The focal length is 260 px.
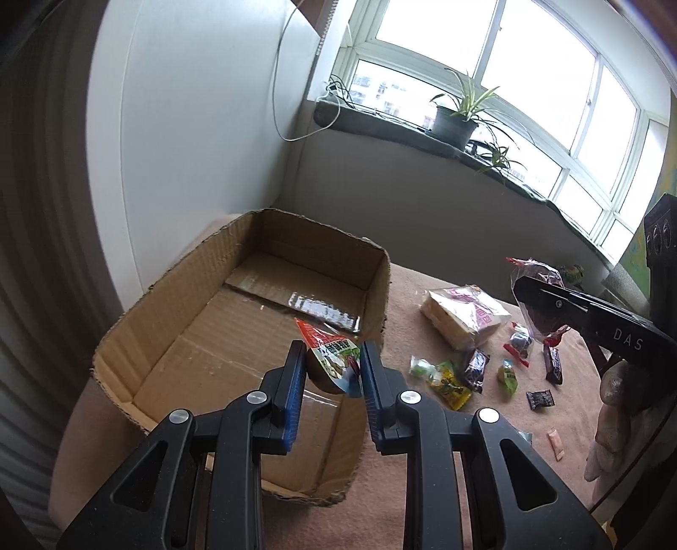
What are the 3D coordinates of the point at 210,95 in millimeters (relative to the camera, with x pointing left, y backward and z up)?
(144, -221, 217)

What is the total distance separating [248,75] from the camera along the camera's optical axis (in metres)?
0.277

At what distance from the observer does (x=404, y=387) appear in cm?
8.6

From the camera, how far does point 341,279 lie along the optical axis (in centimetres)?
32.2

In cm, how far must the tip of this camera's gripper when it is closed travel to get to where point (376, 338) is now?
7.7

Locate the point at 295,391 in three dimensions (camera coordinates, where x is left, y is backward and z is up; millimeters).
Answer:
(13, -85, -39)

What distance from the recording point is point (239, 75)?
0.257 m

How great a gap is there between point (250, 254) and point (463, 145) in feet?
2.481

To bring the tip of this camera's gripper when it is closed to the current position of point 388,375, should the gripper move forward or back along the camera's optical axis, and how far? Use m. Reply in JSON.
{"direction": "back", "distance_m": 0.037}

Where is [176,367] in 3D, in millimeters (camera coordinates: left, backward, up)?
(128, -176, -70)

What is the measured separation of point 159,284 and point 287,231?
0.172 m

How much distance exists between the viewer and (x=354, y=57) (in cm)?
101.1

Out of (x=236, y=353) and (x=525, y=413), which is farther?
(x=525, y=413)

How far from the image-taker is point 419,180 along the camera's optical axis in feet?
2.313

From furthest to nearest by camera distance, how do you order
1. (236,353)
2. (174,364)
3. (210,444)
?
(236,353), (174,364), (210,444)

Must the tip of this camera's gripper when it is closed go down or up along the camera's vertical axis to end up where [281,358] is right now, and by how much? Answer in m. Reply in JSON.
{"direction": "down", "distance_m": 0.033}

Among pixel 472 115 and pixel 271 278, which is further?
pixel 472 115

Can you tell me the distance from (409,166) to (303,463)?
74.6cm

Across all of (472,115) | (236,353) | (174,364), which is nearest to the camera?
(174,364)

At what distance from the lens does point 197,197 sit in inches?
11.80

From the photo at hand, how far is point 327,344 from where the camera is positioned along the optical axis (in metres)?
0.114

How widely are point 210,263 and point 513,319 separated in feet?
1.554

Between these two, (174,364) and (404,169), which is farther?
(404,169)

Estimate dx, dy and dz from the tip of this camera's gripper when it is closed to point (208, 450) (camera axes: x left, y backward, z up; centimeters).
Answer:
(3.8, 6.9, -1.8)

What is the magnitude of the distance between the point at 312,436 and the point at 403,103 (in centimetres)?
155.9

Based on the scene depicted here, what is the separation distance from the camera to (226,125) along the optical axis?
295 millimetres

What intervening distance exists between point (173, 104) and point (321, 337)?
24.9cm
